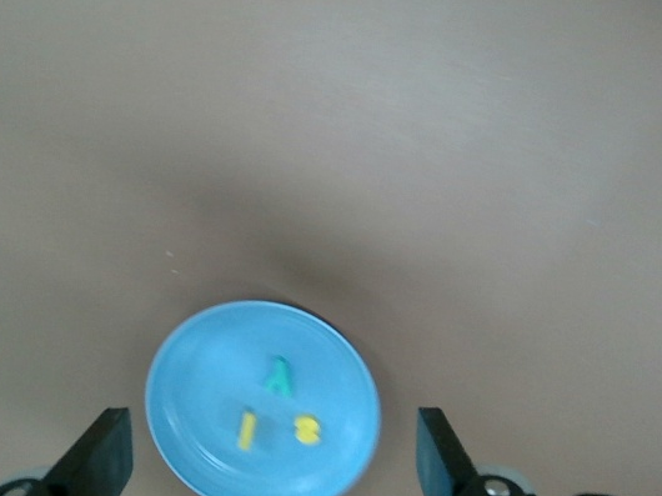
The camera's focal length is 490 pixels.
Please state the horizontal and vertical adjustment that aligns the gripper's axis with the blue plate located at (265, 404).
0.03 meters to the left; 0.11 meters down
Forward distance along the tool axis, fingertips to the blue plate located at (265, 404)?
about 0.26 meters
